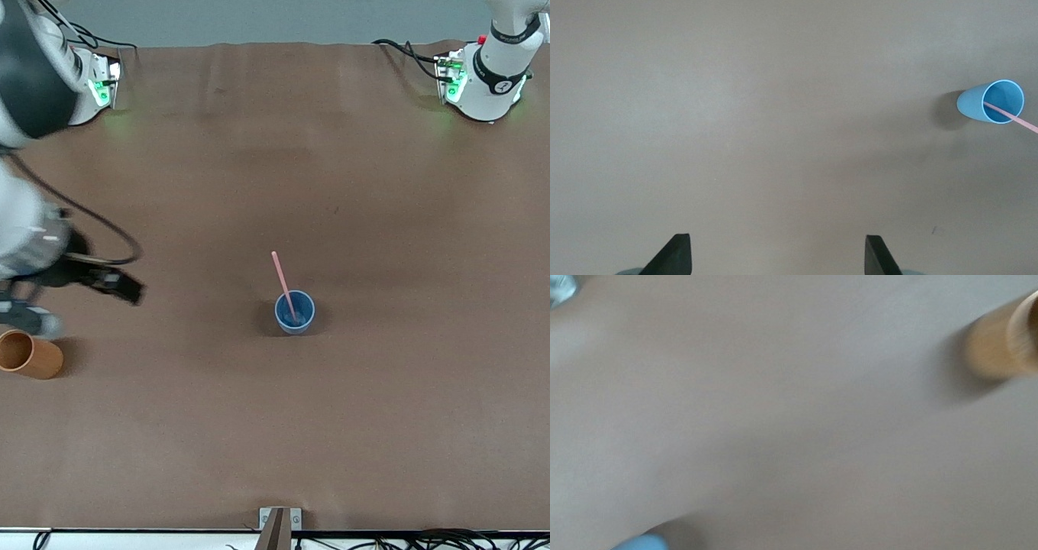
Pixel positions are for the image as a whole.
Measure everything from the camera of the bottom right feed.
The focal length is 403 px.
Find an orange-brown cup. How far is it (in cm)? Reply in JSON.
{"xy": [1037, 336], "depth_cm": 44.1}
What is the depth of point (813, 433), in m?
0.528
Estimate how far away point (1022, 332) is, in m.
0.450
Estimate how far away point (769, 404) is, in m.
0.530
